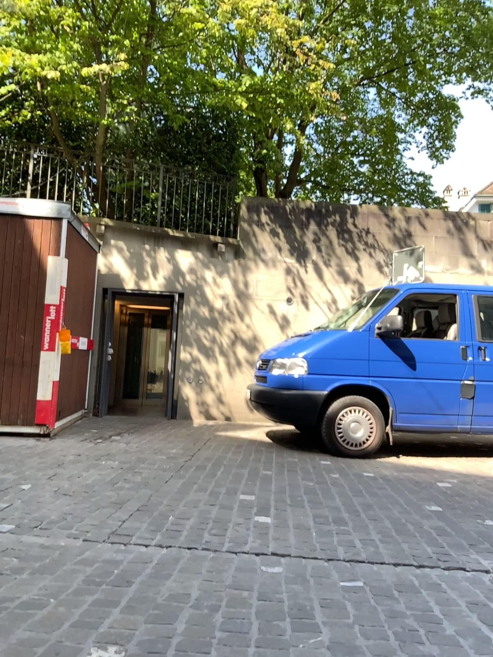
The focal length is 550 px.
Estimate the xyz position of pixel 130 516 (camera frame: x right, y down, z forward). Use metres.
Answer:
(-0.64, 1.05, 3.05)

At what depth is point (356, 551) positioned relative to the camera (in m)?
2.65

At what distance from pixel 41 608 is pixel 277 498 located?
6.77ft

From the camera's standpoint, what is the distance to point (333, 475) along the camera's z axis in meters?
4.41

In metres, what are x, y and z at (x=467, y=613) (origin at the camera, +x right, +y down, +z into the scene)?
(0.78, 1.01, 1.94)

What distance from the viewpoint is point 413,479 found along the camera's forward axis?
4367 millimetres

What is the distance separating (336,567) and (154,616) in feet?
3.10

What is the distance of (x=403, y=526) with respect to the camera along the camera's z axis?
3.17 meters

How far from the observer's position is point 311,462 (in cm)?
487

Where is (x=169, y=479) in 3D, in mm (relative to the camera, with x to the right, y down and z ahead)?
(-565, 1110, 3984)

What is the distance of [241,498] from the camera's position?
3.59 metres

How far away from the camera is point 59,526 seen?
2.77 metres

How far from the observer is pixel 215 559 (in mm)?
2408

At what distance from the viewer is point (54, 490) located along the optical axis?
11.5 ft
